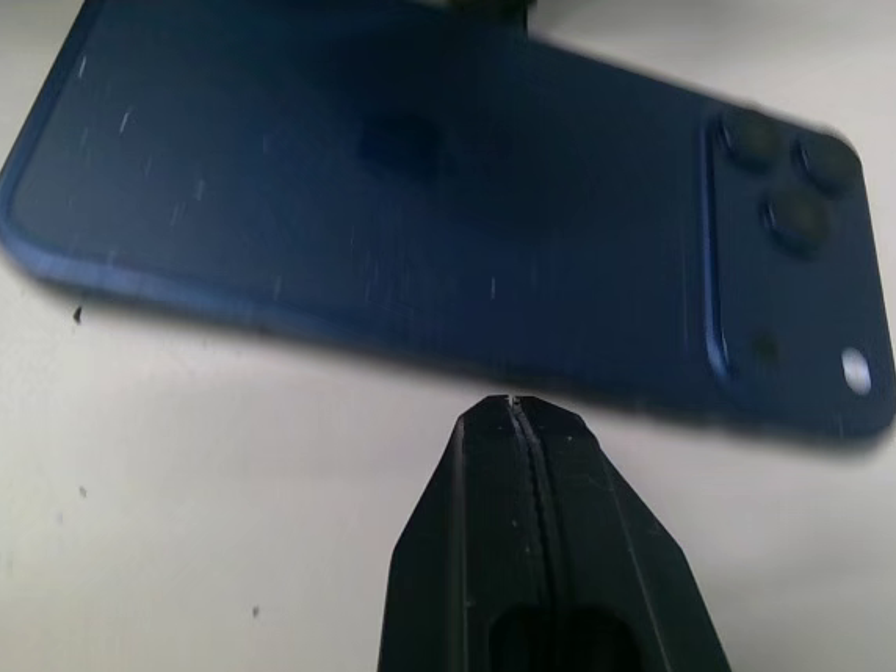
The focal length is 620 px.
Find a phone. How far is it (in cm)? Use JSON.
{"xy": [398, 179], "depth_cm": 11.1}
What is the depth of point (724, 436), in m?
0.118
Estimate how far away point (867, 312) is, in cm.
13.3
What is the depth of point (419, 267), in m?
0.106
